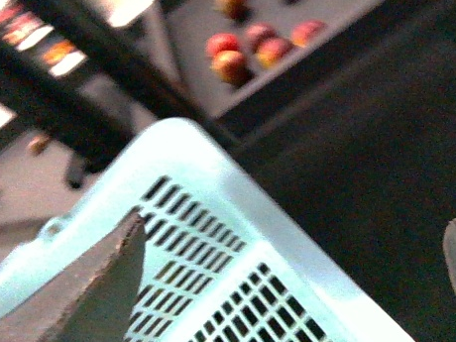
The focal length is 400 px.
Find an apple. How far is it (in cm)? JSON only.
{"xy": [277, 48], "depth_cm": 84.2}
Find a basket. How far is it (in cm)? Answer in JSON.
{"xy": [241, 296], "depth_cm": 41.6}
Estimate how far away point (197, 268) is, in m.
0.389
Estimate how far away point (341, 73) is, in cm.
75.8
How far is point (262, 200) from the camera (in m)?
0.237
